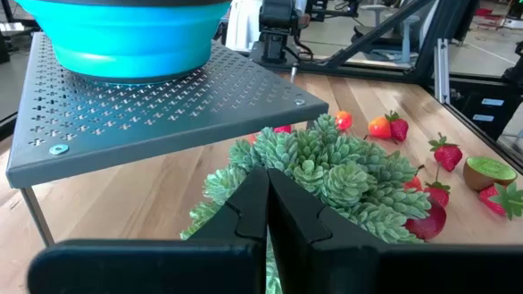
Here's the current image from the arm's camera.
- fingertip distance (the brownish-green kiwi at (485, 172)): 408 mm
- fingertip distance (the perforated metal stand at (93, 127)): 140 mm
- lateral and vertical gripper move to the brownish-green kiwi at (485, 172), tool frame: right by 311 mm, down by 116 mm
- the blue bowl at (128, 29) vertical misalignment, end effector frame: up by 56 mm
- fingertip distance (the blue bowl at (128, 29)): 165 mm
